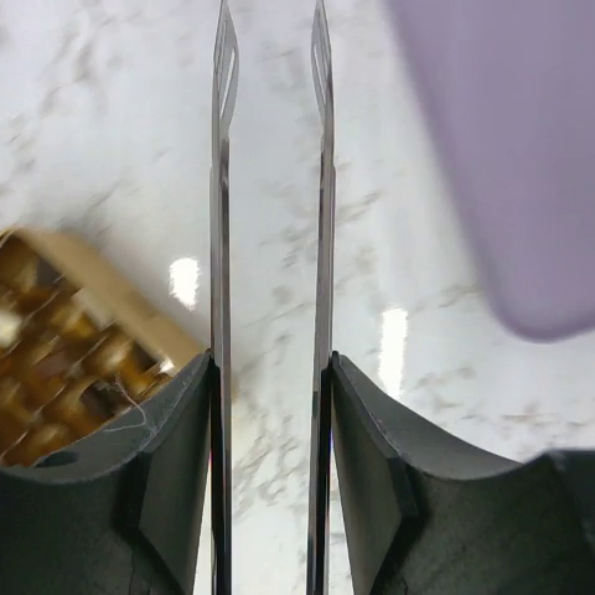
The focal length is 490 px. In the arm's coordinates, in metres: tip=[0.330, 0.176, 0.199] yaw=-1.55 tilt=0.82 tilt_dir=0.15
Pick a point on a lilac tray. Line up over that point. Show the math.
Lilac tray: at (547, 96)
Where the gripper would land: (310, 315)
Offset right in the image ≈ 0.149 m
Offset up in the image ≈ 0.138 m
Image right, in the arm's axes = (cos(yaw), sin(yaw)) = (cos(-1.55), sin(-1.55)) = (0.021, -1.000)
Image up, in the arm's axes = (-sin(yaw), cos(yaw)) = (1.000, 0.021)
Move = offset right * image right + offset up * image up = 0.149 * (0.021, -1.000) + 0.138 * (1.000, 0.021) = (0.141, -0.146) m
Target = tip + move = (0.330, 0.176) + (0.141, -0.146) = (0.471, 0.030) m
Length of the move = sqrt(0.141^2 + (-0.146)^2) = 0.203 m
Lined up to begin with (within 0.02 m)? 0.203 >= 0.02, so no
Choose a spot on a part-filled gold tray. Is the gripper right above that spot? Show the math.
Part-filled gold tray: at (46, 346)
Where the gripper would land: (310, 315)
Offset right in the image ≈ -0.175 m
Offset up in the image ≈ -0.018 m
Image right, in the arm's axes = (cos(yaw), sin(yaw)) = (cos(-1.55), sin(-1.55)) = (0.021, -1.000)
Image up, in the arm's axes = (-sin(yaw), cos(yaw)) = (1.000, 0.021)
Move = offset right * image right + offset up * image up = -0.175 * (0.021, -1.000) + (-0.018) * (1.000, 0.021) = (-0.022, 0.175) m
Target = tip + move = (0.330, 0.176) + (-0.022, 0.175) = (0.308, 0.351) m
Length of the move = sqrt((-0.022)^2 + 0.175^2) = 0.176 m
Lined up (within 0.02 m)? 0.176 >= 0.02, so no
